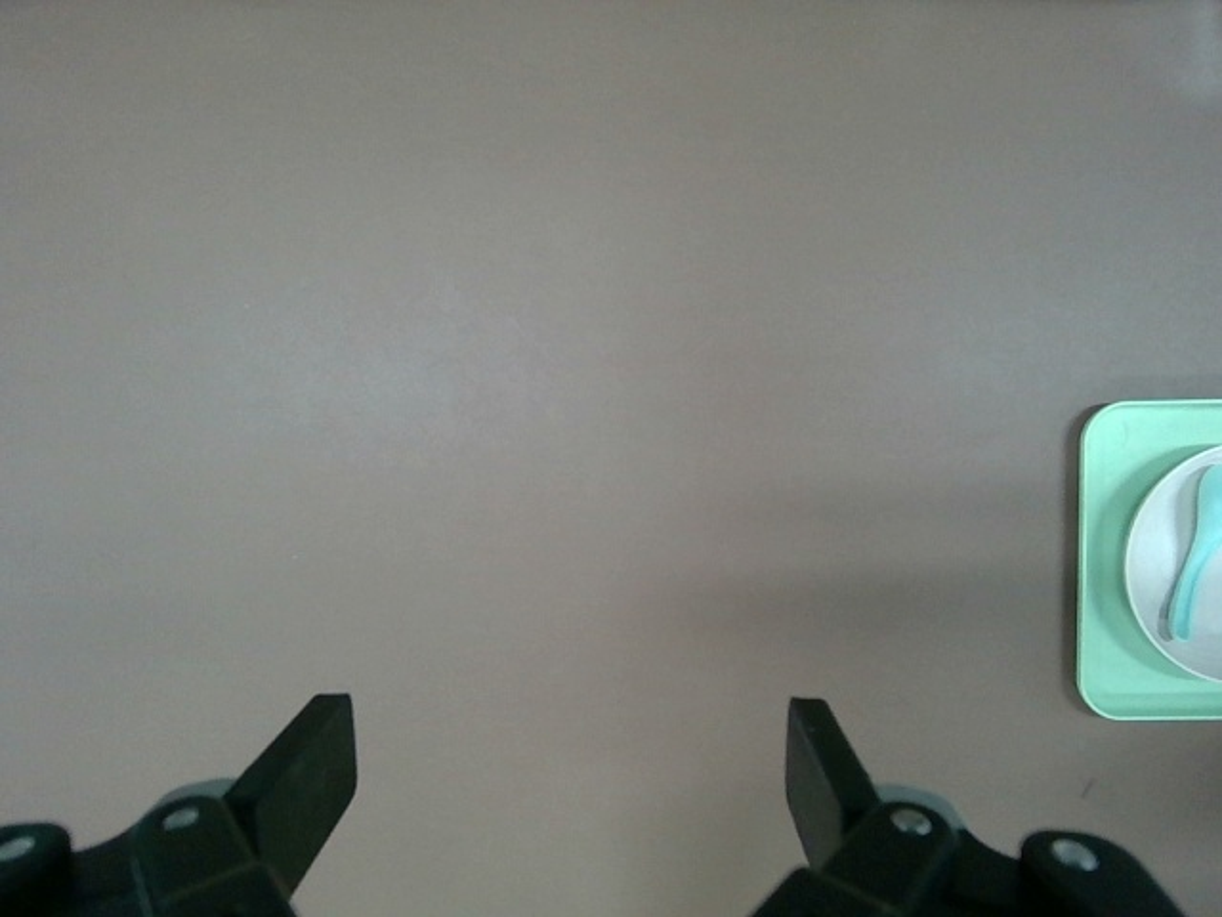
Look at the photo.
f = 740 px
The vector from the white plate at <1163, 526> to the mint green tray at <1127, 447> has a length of 7.0 cm.
